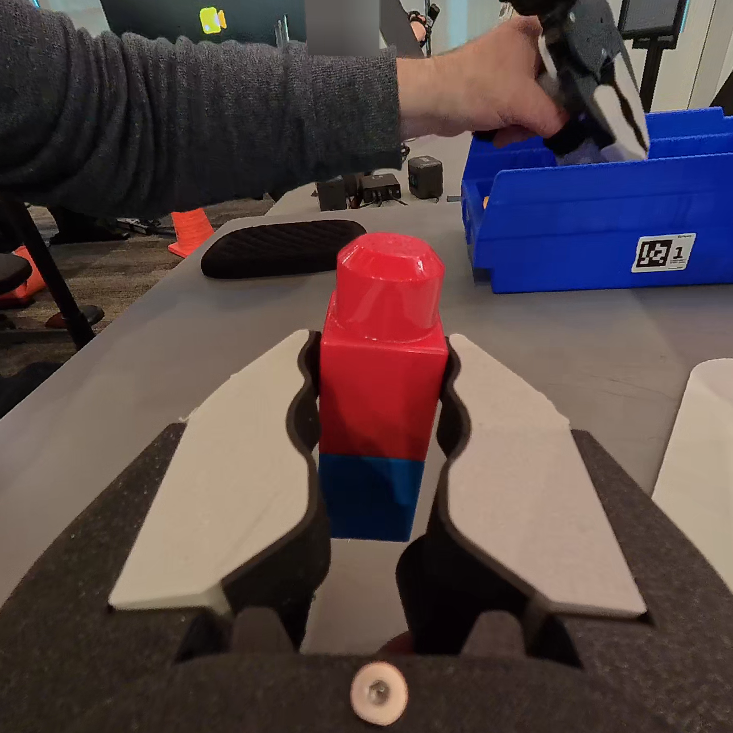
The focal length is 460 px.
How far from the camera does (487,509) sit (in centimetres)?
7.4

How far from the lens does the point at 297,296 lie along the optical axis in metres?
0.441

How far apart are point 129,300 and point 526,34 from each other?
2375mm

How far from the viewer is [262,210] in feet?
11.577

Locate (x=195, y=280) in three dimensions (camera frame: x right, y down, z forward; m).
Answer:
(-0.184, -0.092, 0.502)

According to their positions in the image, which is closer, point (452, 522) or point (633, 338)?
point (452, 522)

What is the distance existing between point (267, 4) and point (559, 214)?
3704 millimetres

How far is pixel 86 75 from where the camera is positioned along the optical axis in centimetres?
31.6

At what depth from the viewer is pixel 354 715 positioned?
0.154 ft

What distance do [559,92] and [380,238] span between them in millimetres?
325

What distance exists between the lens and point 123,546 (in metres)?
0.068

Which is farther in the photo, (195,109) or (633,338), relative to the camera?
(195,109)

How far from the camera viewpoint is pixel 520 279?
0.383m

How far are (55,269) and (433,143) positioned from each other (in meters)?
1.015

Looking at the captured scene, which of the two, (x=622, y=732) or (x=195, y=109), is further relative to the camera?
(x=195, y=109)

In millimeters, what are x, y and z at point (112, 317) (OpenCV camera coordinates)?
(-1187, -226, 2178)

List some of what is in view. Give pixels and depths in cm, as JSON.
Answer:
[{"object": "blue block", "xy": [371, 496], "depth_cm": 13.7}, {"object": "red block", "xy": [382, 363], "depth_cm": 11.2}]

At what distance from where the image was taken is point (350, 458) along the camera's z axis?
0.129 m
